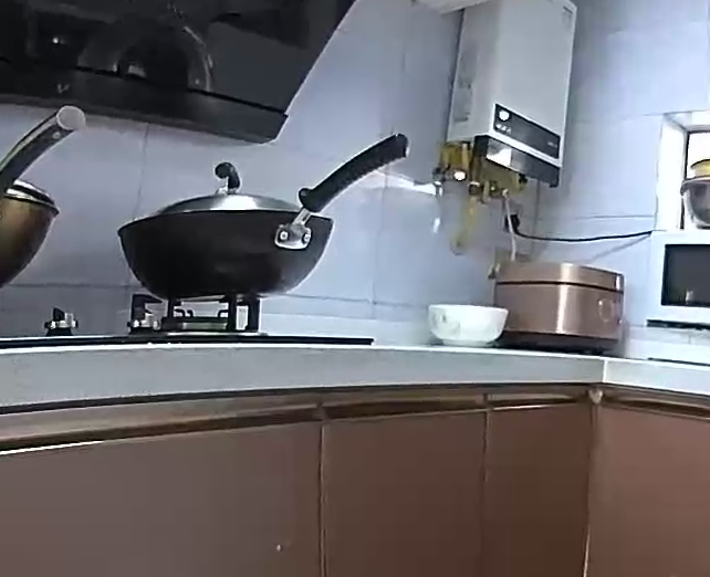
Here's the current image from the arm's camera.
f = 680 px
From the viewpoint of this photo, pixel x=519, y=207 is 1.9 metres away.
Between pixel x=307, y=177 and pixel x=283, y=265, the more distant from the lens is pixel x=307, y=177.
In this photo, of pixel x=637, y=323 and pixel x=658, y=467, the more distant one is pixel x=637, y=323.
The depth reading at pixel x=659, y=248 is 1.6 metres.
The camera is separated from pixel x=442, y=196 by 1.7 metres.
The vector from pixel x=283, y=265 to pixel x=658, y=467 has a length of 0.7 metres.
